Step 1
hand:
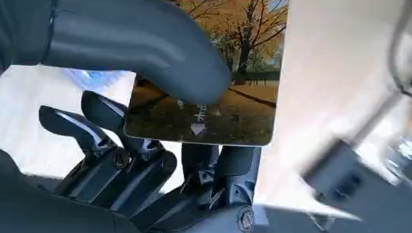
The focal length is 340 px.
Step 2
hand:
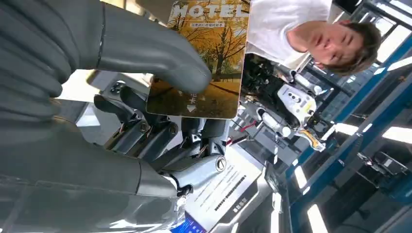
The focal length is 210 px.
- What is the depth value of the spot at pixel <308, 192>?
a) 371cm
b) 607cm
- a) 371cm
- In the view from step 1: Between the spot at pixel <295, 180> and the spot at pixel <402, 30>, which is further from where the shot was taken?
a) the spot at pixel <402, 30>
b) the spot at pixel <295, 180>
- b) the spot at pixel <295, 180>
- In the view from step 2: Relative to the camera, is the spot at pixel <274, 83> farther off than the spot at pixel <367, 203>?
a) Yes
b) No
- b) No
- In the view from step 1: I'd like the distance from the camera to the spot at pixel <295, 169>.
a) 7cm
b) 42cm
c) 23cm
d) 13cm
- b) 42cm
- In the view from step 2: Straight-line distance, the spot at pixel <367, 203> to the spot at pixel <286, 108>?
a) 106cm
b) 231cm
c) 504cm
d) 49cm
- b) 231cm
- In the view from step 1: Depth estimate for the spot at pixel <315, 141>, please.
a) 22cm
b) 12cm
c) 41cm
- c) 41cm
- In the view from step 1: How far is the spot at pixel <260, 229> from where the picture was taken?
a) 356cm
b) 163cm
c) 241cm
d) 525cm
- b) 163cm
